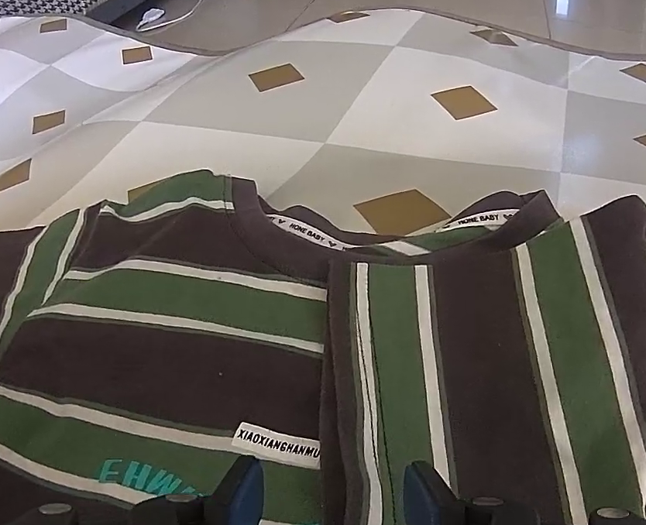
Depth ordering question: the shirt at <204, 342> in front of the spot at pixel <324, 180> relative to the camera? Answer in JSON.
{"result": true}
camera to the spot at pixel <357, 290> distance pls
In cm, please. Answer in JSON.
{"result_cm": 26.7}
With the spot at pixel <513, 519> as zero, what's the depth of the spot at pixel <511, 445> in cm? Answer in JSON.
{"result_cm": 12.6}
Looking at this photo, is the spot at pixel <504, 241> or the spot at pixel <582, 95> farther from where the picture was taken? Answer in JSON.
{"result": "spot at pixel <582, 95>"}
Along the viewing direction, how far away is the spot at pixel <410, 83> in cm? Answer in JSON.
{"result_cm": 49.2}
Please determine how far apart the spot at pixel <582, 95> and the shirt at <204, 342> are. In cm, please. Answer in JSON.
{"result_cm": 43.7}
